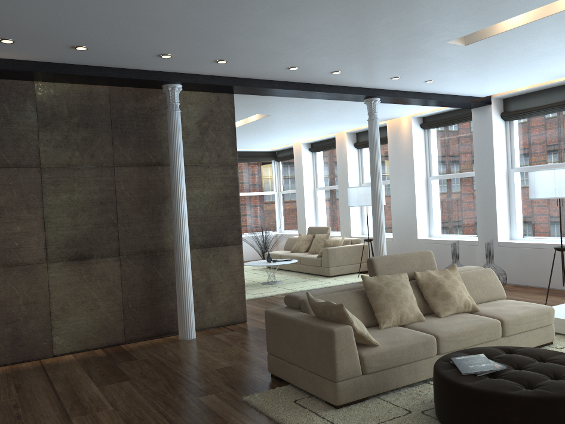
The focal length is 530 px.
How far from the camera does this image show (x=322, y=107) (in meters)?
8.53

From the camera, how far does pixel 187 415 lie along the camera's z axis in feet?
12.5

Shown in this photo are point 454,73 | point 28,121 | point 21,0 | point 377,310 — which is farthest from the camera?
point 454,73

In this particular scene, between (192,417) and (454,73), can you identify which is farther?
(454,73)

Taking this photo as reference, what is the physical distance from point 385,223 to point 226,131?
5715mm

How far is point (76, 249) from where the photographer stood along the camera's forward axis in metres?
5.71

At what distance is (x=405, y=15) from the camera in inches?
176

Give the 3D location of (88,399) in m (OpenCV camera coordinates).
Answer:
(-1.56, 1.51, 4.25)

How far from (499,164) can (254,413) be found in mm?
6513

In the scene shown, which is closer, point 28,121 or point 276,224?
point 28,121

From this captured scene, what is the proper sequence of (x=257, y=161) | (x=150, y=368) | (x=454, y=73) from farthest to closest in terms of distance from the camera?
1. (x=257, y=161)
2. (x=454, y=73)
3. (x=150, y=368)

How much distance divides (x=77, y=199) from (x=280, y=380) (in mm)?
2993

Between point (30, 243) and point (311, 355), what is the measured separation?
3317mm

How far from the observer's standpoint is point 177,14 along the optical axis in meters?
4.14

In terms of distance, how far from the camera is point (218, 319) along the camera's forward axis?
21.5ft

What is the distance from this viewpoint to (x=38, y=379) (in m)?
4.85

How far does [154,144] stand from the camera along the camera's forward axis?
20.3 ft

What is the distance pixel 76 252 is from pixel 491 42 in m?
4.86

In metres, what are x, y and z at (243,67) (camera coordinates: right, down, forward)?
(-0.42, -1.58, 5.84)

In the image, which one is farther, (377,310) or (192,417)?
(377,310)

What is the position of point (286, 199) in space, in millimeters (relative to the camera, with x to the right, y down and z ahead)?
(110, -352, 14886)

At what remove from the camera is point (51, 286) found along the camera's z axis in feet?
18.3

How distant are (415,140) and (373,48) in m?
5.04
